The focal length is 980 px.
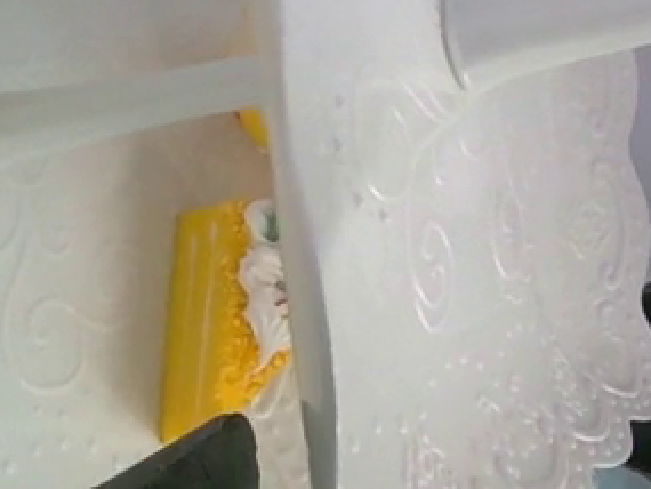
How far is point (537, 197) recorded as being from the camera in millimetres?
211

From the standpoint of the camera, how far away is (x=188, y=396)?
29.8 centimetres

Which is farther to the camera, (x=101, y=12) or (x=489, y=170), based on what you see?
(x=101, y=12)

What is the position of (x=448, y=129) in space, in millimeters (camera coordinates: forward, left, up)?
(177, -23, 21)

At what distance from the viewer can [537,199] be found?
0.21 meters

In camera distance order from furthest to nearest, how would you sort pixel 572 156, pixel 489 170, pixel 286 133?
1. pixel 572 156
2. pixel 489 170
3. pixel 286 133

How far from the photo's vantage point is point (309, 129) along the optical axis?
12.9 cm

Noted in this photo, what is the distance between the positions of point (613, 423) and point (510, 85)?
0.08 m

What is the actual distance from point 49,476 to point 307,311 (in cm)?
16.2

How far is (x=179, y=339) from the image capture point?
1.001 ft

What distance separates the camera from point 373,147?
150 millimetres

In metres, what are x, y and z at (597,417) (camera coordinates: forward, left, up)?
(0.212, -0.061, -0.039)

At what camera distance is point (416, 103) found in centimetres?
16.7

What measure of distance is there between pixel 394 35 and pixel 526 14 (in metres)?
0.05

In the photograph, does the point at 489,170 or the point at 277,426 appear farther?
the point at 277,426

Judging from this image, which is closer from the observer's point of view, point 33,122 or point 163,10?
point 33,122

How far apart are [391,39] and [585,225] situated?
89 millimetres

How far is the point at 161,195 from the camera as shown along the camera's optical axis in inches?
12.56

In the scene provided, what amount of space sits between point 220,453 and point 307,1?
0.06 meters

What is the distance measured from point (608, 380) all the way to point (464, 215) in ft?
0.24

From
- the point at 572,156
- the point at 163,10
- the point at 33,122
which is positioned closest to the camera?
the point at 572,156

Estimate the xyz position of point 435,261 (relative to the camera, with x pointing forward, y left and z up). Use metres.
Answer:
(0.161, -0.018, -0.003)

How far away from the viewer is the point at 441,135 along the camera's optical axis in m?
0.17
